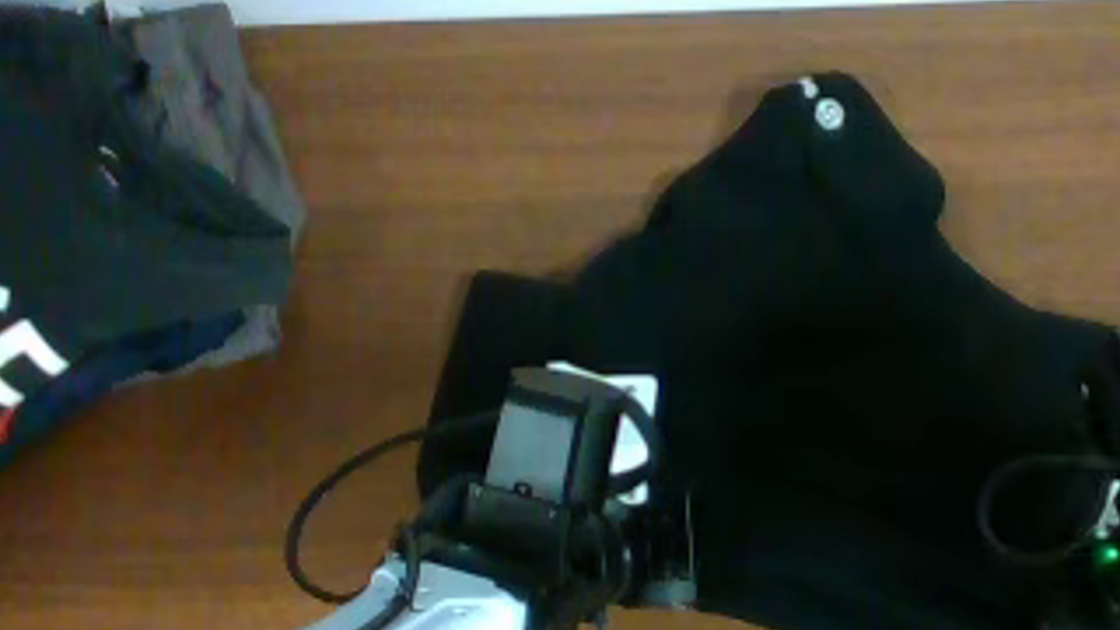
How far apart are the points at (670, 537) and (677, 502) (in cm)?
1.9
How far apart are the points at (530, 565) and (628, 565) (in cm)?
13.0
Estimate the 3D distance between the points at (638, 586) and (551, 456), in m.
0.142
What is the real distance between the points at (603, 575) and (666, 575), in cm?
5.4
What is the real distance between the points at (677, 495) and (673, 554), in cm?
3.2
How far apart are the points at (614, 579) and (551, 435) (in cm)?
11.5
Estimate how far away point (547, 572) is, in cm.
69.8
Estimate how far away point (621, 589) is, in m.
0.828
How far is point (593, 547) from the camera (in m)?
0.800
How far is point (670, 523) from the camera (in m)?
0.845
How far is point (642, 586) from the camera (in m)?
0.855
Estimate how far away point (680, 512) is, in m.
0.842
